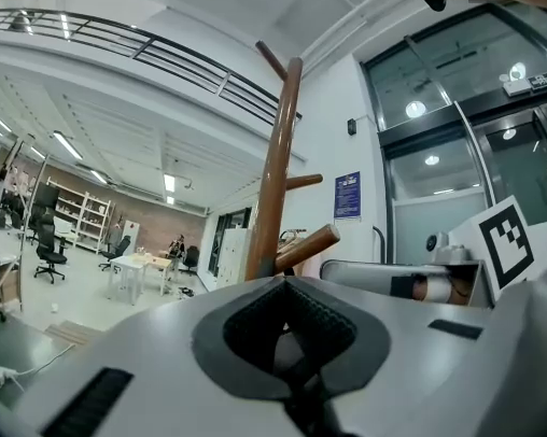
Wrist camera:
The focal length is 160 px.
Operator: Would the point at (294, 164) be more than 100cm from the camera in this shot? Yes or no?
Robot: yes
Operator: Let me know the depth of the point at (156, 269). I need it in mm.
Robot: 5309mm
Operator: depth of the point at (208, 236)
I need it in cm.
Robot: 644.8cm
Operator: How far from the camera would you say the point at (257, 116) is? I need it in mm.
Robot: 2133mm
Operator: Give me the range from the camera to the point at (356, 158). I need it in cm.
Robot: 148.9cm
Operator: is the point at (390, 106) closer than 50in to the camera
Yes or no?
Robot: no
